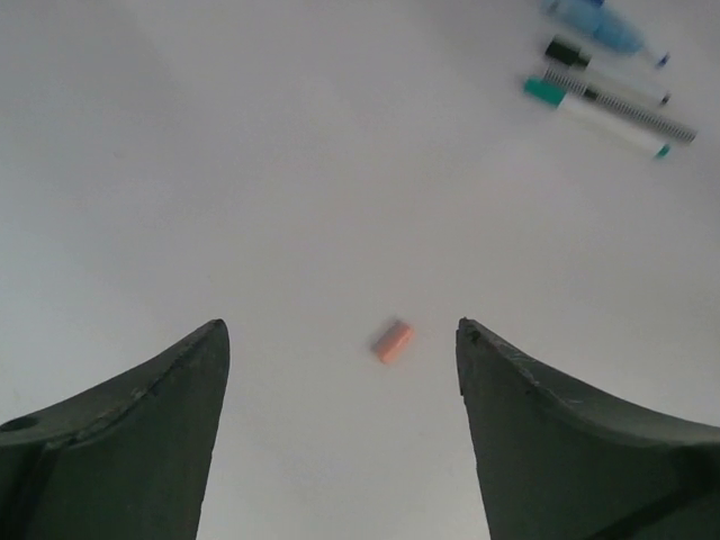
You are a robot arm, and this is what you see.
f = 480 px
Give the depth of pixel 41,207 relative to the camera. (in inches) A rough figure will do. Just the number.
13

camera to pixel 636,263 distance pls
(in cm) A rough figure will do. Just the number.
37

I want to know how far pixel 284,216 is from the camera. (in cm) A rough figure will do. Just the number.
35

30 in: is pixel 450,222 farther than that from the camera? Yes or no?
no

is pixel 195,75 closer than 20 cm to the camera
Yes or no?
no

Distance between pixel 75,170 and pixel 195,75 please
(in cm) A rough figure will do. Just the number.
11

